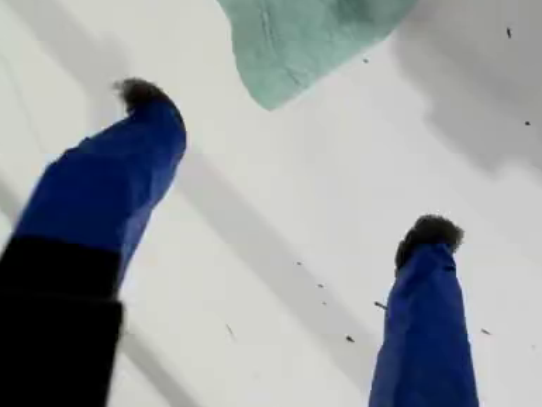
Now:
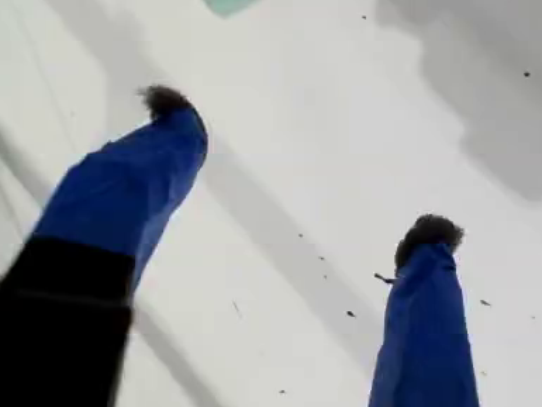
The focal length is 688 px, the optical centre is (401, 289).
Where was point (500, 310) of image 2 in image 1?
[499, 338]
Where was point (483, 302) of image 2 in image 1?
[484, 331]
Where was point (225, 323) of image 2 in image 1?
[220, 347]
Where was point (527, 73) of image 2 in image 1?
[527, 126]
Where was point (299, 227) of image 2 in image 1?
[297, 258]
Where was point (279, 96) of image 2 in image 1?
[278, 135]
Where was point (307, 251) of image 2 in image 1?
[305, 281]
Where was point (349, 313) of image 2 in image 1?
[348, 338]
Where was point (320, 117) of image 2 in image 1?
[319, 157]
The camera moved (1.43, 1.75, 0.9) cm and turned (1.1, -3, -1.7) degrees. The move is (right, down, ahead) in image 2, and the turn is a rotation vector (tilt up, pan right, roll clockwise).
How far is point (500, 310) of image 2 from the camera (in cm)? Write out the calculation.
In image 1: (499, 338)
Lens distortion: small
Corrected for the turn = (499, 338) rotated by (-1.1, 3, 1.7) degrees = (535, 355)
Parallax in y = 355 - 310 = 45 px
Pixels from centre = 355 - 289 = 66 px
Depth = (focal length * move down - pixels from centre * move ahead) / parallax = (688 * 1.75 - 66 * 0.9) / 45 = (1204 - 59.4) / 45 = 1144.6 / 45 = 25.4 cm
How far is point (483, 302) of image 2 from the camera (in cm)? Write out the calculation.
In image 1: (484, 331)
Lens distortion: small
Corrected for the turn = (484, 331) rotated by (-1.1, 3, 1.7) degrees = (519, 348)
Parallax in y = 348 - 302 = 46 px
Pixels from centre = 348 - 289 = 59 px
Depth = (focal length * move down - pixels from centre * move ahead) / parallax = (688 * 1.75 - 59 * 0.9) / 46 = (1204 - 53.1) / 46 = 1150.9 / 46 = 25.0 cm
